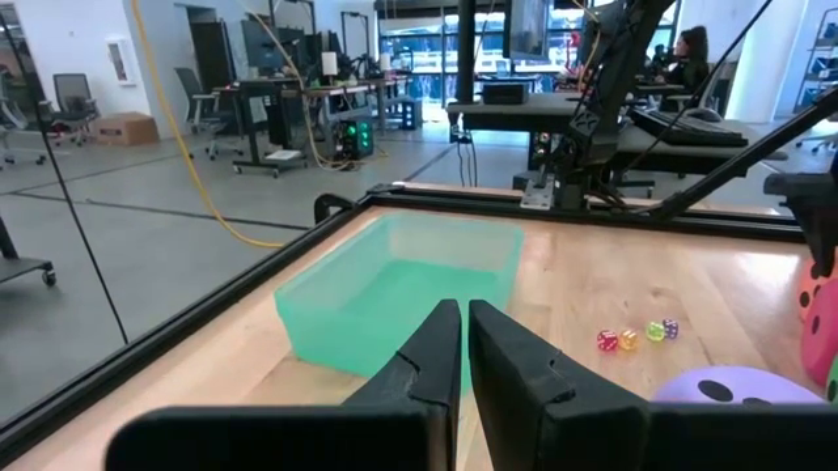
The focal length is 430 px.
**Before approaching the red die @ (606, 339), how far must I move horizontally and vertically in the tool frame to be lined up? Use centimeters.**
16.4 centimeters to the right and 17.1 centimeters down

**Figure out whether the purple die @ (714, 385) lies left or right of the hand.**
right

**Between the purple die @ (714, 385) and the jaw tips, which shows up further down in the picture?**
the purple die @ (714, 385)

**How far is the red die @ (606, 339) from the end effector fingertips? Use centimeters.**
34.4 centimeters

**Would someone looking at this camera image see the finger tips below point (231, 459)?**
no

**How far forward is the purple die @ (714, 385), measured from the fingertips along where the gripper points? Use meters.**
0.101 meters

